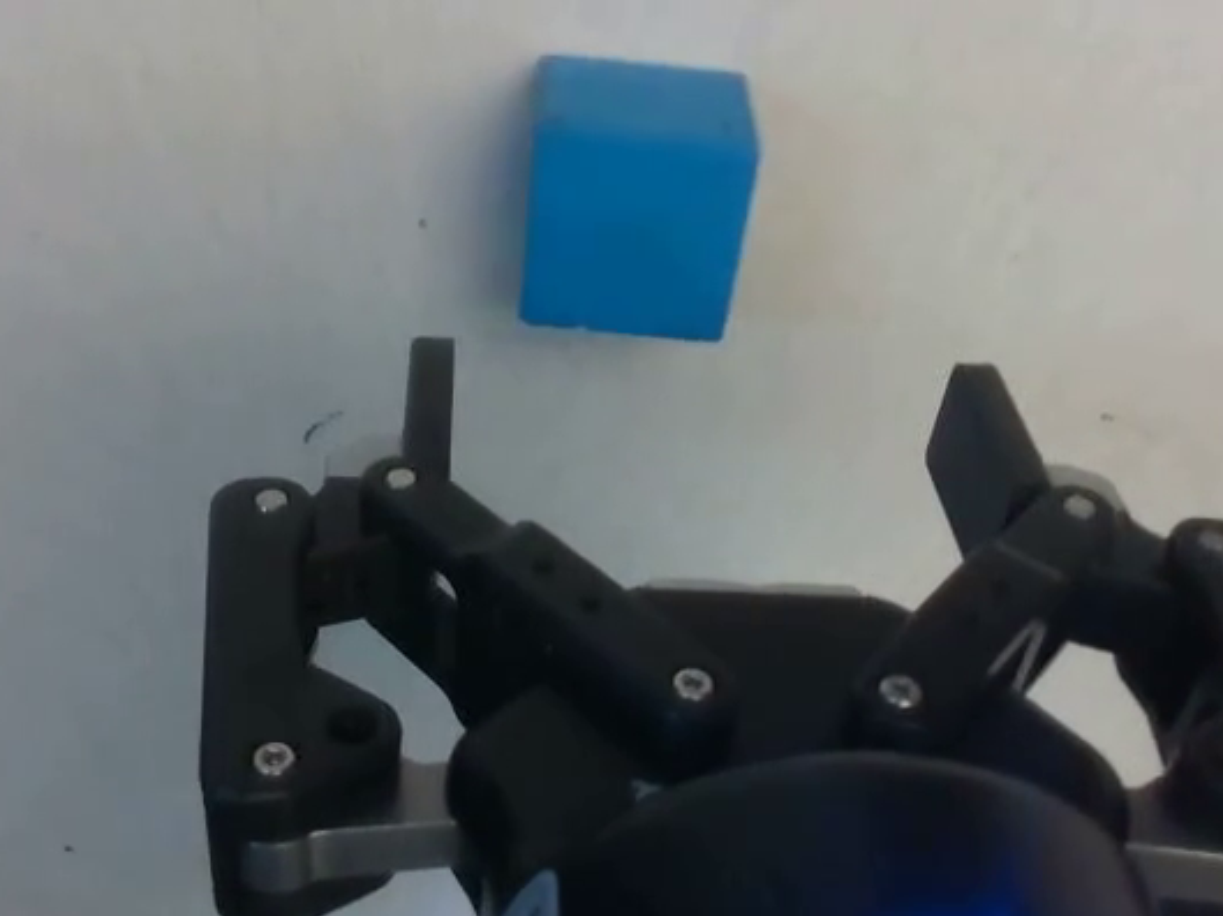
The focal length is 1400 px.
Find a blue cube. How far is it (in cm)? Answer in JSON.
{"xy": [646, 156], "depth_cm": 31.2}
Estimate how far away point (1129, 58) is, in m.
0.345
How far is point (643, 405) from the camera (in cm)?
40.5
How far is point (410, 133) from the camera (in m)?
0.361
